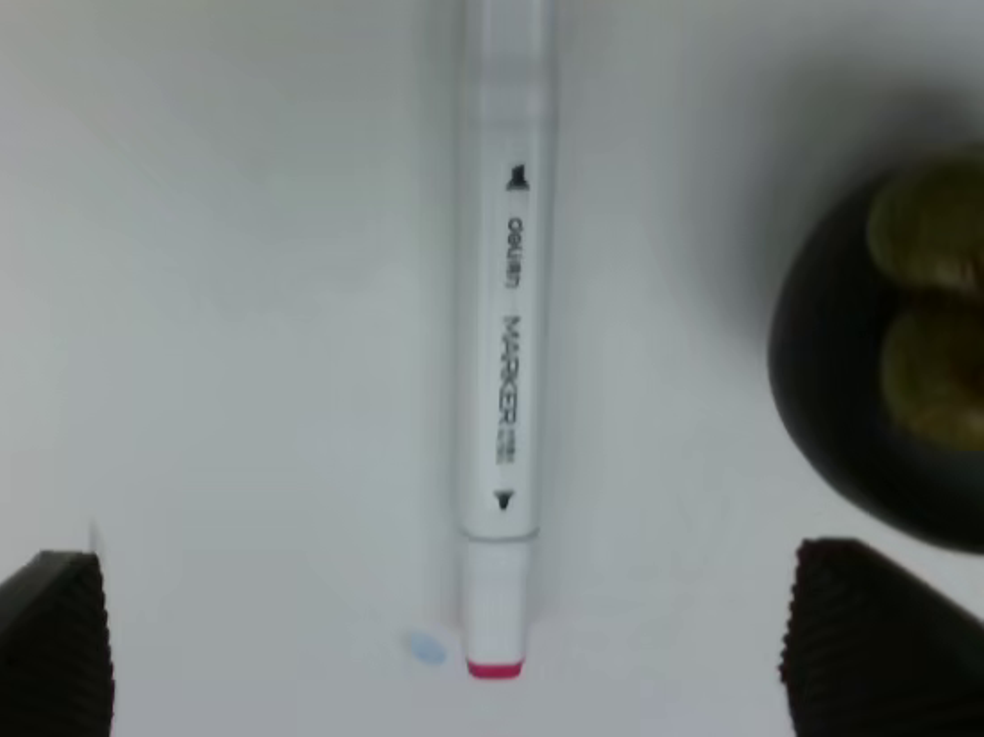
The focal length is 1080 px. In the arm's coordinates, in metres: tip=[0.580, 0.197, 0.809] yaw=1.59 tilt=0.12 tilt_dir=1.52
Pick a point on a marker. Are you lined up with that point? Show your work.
Marker: at (503, 290)
Going straight down, the gripper lands at: (389, 322)
Error right in the image ≈ 0.017 m
Error up in the image ≈ 0.010 m
Image right, in the arm's axes = (cos(yaw), sin(yaw)) = (cos(1.59), sin(1.59)) = (-0.019, 1.000)
Image up, in the arm's axes = (-sin(yaw), cos(yaw)) = (-1.000, -0.019)
Move = error right · image right + error up · image up = 0.017 · (-0.019, 1.000) + 0.010 · (-1.000, -0.019) = (-0.010, 0.017) m
Goal = tip + move = (0.580, 0.197) + (-0.010, 0.017) = (0.570, 0.214) m
Distance to move = √((-0.010)² + 0.017²) = 0.01972 m
Lined up (within 0.02 m)? 0.01972 < 0.02, so yes
